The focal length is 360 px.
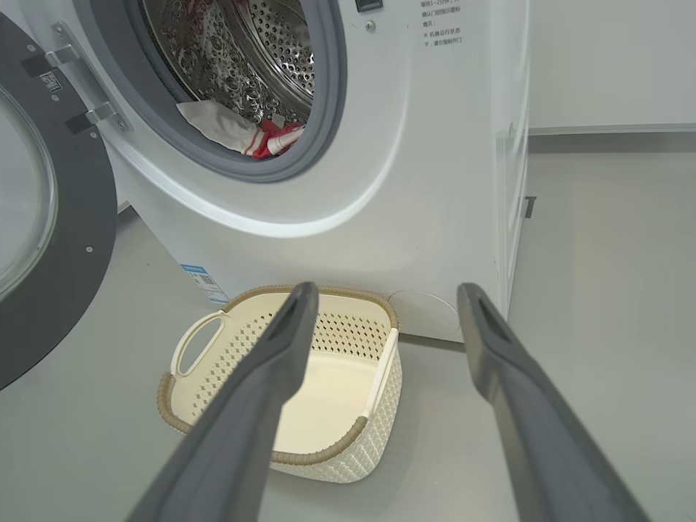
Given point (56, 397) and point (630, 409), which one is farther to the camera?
point (56, 397)

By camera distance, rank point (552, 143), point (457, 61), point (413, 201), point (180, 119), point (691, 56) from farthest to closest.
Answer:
point (552, 143) > point (691, 56) > point (180, 119) > point (413, 201) > point (457, 61)

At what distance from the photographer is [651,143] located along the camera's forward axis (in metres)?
0.750

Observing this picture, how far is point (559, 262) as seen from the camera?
1.890 ft

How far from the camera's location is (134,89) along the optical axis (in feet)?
1.394

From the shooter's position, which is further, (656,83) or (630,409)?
(656,83)

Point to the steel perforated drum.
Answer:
[251, 43]

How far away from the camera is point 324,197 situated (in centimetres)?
41.8

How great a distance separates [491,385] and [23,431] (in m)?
0.886

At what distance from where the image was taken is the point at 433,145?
303 mm

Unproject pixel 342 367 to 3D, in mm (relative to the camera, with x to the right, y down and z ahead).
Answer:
(-9, 160, 541)

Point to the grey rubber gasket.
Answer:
(327, 94)

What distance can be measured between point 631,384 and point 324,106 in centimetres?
47.4

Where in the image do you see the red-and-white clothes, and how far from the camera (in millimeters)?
[272, 137], 452 millimeters

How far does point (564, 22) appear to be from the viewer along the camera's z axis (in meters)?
0.627

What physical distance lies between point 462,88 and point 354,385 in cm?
40.4

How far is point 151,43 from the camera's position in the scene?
1.440ft

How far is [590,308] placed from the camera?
1.635ft

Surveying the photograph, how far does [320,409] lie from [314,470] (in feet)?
0.451

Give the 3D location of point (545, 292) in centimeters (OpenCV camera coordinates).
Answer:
(30.9, 5.0, 54.2)
